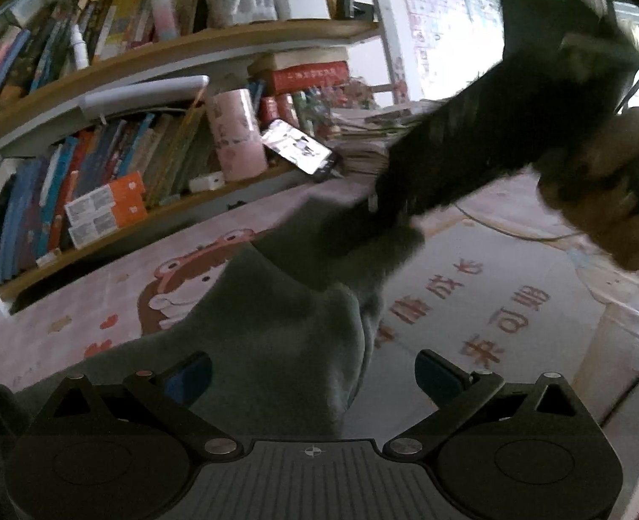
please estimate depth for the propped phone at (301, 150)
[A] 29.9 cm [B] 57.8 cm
B
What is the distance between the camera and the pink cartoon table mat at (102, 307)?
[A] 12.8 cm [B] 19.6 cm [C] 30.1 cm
C
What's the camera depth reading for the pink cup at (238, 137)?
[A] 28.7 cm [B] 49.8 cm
B
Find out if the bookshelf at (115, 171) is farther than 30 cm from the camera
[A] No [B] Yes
B
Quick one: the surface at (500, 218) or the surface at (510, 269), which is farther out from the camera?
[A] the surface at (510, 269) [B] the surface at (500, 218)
B
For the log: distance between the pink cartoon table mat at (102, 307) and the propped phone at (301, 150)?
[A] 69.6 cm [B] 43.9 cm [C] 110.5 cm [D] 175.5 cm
B
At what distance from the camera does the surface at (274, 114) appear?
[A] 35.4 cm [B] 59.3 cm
B
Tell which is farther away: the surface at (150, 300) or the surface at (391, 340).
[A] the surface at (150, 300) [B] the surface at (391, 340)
A
